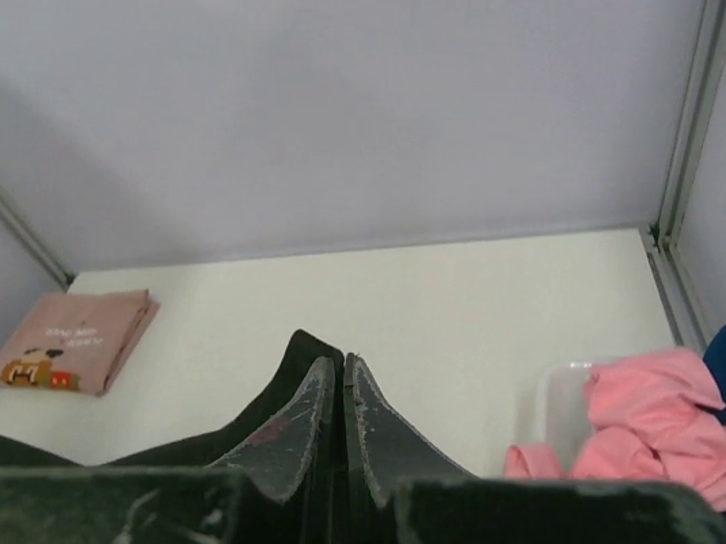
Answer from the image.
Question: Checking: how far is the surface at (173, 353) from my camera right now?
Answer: 35.5 inches.

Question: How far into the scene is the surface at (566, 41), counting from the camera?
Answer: 27.9 inches.

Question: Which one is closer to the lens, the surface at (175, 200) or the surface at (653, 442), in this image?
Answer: The surface at (653, 442).

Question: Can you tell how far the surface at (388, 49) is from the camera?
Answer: 29.4 inches.

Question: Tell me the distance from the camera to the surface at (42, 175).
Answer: 38.7 inches.

